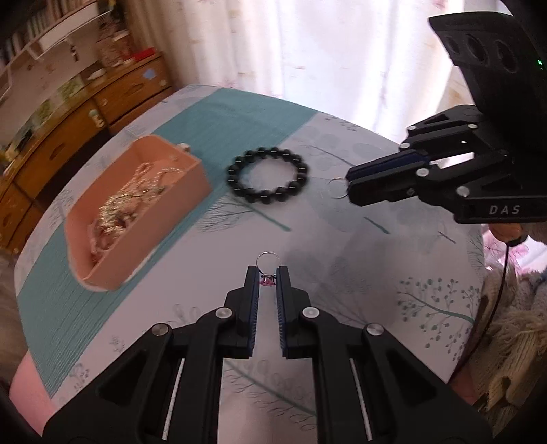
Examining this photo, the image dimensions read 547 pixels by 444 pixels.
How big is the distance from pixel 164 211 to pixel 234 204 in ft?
0.237

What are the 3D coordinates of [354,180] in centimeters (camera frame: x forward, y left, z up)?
(13.8, -6.0, 2.4)

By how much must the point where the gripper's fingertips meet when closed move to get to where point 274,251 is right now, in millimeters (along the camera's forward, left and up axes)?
(57, -5, 2)

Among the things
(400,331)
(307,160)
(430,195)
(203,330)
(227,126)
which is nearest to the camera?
(203,330)

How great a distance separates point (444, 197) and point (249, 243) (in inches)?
6.38

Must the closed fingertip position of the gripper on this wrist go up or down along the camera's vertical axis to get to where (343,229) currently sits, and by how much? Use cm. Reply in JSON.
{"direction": "up", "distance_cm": 2.0}

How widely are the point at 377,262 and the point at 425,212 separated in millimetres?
97

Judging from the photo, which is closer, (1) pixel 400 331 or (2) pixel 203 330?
(2) pixel 203 330

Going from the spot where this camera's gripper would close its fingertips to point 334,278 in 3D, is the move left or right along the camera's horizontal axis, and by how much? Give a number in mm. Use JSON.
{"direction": "right", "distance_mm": 57}

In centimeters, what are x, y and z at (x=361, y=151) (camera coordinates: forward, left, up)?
(24.9, -12.2, 8.2)

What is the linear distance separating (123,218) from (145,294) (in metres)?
0.087

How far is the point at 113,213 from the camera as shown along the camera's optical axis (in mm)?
186

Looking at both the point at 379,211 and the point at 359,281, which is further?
the point at 379,211

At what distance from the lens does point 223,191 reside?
0.229m

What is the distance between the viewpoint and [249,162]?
0.250 metres

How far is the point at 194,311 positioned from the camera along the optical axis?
0.161 metres

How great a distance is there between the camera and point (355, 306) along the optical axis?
0.505 feet

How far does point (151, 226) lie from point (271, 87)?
0.497 m

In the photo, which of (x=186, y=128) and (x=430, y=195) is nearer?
(x=430, y=195)

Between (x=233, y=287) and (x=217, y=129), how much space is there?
234mm

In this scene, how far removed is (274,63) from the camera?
41.5 centimetres

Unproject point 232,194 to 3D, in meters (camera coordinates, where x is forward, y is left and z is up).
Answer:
(0.226, 0.039, 0.022)

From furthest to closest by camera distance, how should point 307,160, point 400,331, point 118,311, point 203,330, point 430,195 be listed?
1. point 307,160
2. point 118,311
3. point 400,331
4. point 430,195
5. point 203,330

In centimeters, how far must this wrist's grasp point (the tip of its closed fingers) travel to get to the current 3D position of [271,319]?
5.6

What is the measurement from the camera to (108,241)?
202mm

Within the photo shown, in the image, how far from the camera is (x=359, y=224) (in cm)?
19.5

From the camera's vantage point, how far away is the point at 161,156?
0.258 metres
